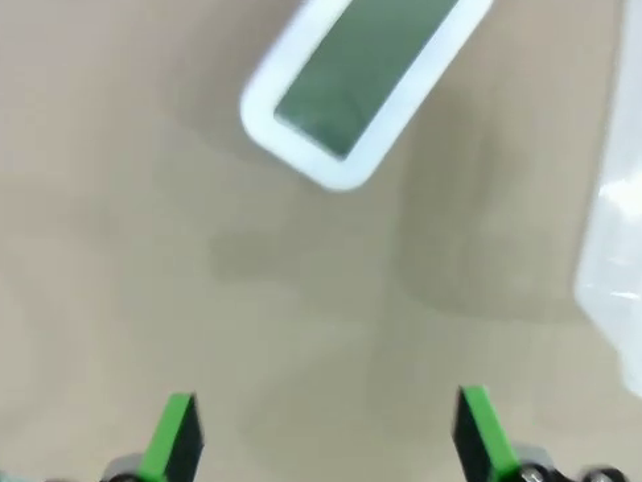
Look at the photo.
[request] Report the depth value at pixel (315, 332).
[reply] 30 centimetres, roughly.
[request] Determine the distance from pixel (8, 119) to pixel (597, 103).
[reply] Somewhere around 37 centimetres.
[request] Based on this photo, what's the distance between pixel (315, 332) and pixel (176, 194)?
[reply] I'd say 12 centimetres.
